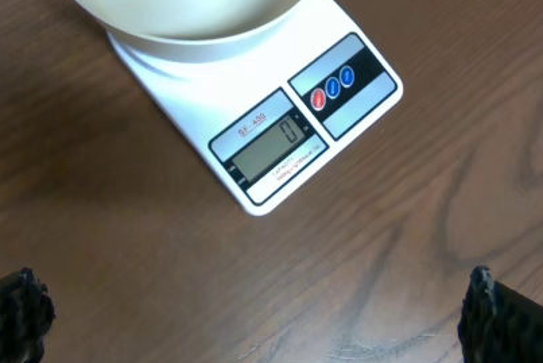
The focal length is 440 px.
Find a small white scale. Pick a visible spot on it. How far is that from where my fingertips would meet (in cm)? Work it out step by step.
Where the fingertips would meet: at (255, 302), depth: about 9.5 cm
Small white scale: at (270, 107), depth: about 30.7 cm
Forward = object depth - fingertip depth = 30.7 - 9.5 = 21.2 cm
Right of the fingertips: about 0.8 cm
Down from the fingertips: about -6.2 cm
Straight-line distance = sqrt(forward^2 + right^2 + down^2) = sqrt(21.2^2 + 0.8^2 + (-6.2)^2) = 22.1 cm
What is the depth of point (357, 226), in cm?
31.1
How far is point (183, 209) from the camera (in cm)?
30.2
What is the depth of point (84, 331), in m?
0.276
